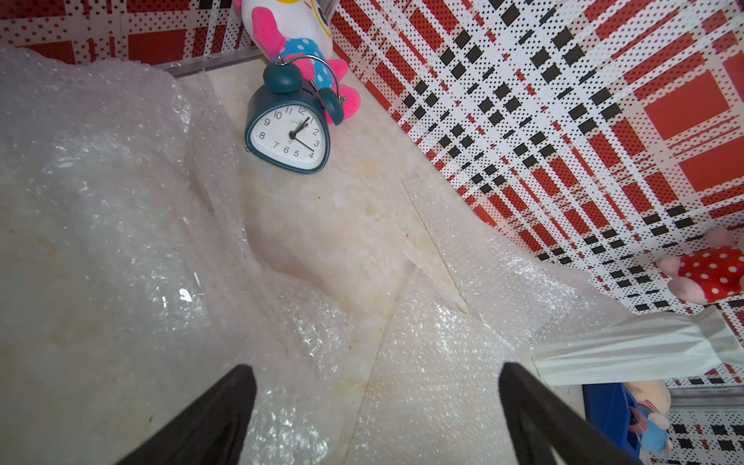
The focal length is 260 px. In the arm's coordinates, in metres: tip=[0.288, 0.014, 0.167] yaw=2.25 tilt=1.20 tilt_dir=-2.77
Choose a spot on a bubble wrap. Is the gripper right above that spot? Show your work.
Bubble wrap: pixel (434, 362)
Where the gripper would land: (279, 397)
Error right in the picture ≈ 0.209 m
Error up in the picture ≈ 0.049 m
Picture right, in the arm's axes = (cos(yaw), sin(yaw)) = (cos(2.25), sin(2.25)) = (-0.628, 0.778)
Picture up, in the arm's axes = (-sin(yaw), cos(yaw)) = (-0.778, -0.628)
Move = error right × picture right + error up × picture up = 0.209 × (-0.628, 0.778) + 0.049 × (-0.778, -0.628) = (-0.169, 0.132) m
Goal = tip + move = (0.288, 0.014) + (-0.169, 0.132) = (0.119, 0.146) m
Length of the move = √((-0.169)² + 0.132²) = 0.214 m
Lined up (within 0.02 m)? 0.214 ≥ 0.02, so no
